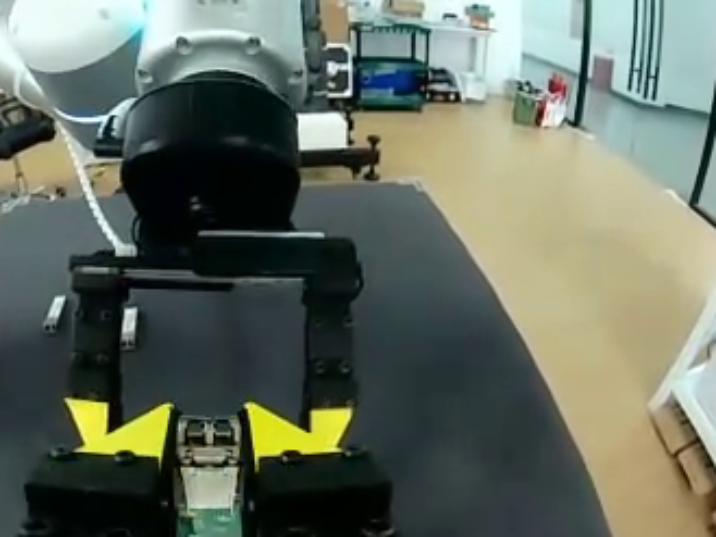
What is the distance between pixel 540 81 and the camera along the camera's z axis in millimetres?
4168

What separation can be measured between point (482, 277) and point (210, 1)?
0.419 meters

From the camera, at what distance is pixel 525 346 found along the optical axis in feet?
1.431

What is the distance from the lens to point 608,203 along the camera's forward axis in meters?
2.524

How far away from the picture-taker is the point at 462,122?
3526mm

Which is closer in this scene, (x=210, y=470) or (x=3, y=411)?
(x=210, y=470)

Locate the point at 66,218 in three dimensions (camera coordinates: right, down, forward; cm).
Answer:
(-41.6, -7.1, 56.4)

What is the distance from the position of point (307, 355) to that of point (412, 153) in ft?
9.311

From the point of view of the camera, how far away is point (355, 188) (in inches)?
27.32

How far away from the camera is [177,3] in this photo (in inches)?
7.81

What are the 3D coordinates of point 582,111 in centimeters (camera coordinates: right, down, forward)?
(219.1, -136.5, 377.2)

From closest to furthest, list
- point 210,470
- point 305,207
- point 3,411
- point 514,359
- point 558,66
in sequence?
1. point 210,470
2. point 3,411
3. point 514,359
4. point 305,207
5. point 558,66

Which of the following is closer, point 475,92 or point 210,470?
point 210,470

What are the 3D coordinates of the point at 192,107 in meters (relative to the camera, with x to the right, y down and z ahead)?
(-0.053, -0.054, 0.140)

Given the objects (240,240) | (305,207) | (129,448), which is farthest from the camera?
(305,207)

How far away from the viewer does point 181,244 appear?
0.641ft

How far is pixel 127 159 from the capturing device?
141 mm

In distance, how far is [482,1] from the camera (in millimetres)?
3846

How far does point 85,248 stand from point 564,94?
4.196 metres

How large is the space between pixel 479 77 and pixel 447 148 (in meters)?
1.641

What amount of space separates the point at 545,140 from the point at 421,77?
1.190 metres

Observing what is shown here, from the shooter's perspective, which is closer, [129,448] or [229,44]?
[129,448]

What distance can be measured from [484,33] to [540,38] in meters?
0.643
